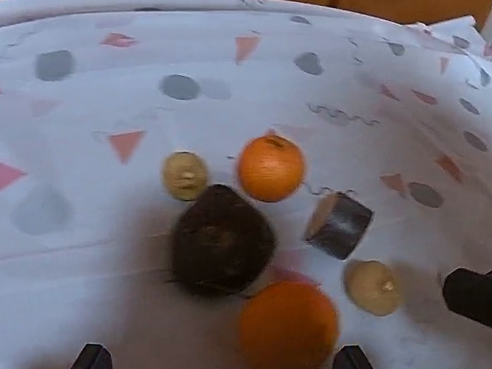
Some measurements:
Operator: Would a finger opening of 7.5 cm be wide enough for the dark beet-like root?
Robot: Yes.
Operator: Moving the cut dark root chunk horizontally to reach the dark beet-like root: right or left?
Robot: Left.
